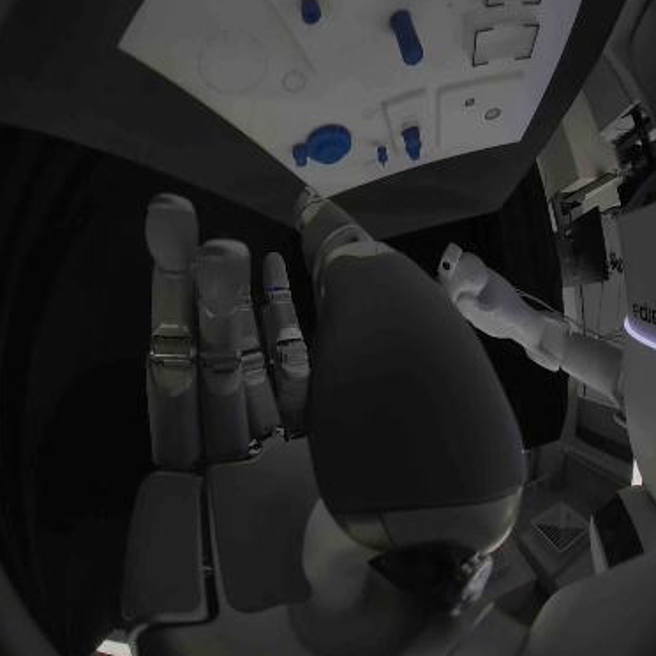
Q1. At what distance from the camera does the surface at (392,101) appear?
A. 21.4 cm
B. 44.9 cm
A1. A. 21.4 cm

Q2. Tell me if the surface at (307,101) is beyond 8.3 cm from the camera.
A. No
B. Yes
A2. B. Yes

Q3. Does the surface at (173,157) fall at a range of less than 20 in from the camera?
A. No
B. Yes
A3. B. Yes

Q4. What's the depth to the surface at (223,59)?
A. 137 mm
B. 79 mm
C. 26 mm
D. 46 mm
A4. A. 137 mm

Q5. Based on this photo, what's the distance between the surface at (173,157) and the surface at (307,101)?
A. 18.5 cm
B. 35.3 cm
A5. A. 18.5 cm

